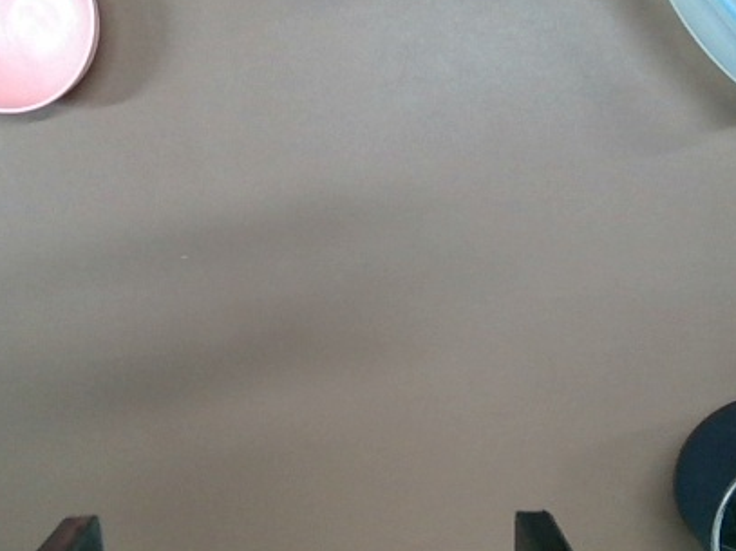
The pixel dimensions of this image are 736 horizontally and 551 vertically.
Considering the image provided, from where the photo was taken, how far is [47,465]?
0.628 meters

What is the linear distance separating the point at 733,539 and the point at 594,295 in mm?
222

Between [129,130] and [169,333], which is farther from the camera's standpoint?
[169,333]

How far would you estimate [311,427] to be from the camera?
0.613 metres

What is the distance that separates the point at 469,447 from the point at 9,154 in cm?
46.0

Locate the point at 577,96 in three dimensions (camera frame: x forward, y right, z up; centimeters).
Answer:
(54.9, 16.5, 14.1)

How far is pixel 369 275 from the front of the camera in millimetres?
583

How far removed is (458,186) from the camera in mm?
566

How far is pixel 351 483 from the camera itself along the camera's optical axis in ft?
2.049

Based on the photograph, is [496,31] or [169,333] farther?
[169,333]

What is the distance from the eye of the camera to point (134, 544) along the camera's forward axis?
25.32 inches

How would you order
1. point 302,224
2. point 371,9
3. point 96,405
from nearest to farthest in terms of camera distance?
point 371,9 < point 302,224 < point 96,405

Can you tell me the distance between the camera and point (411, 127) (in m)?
0.557

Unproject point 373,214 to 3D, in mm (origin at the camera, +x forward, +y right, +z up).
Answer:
(572, 4, 50)

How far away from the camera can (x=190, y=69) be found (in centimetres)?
55.0

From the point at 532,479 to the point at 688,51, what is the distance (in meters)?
0.378

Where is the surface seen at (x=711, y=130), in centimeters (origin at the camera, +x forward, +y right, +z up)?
(55.3, 27.2, 11.5)

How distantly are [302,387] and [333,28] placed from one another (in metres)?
0.298

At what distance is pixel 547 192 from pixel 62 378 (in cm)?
44.4

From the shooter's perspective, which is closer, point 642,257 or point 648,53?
point 648,53

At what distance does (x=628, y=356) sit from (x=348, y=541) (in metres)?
0.298

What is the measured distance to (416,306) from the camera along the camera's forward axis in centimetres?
58.8

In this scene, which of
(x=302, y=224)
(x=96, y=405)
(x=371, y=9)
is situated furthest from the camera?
(x=96, y=405)
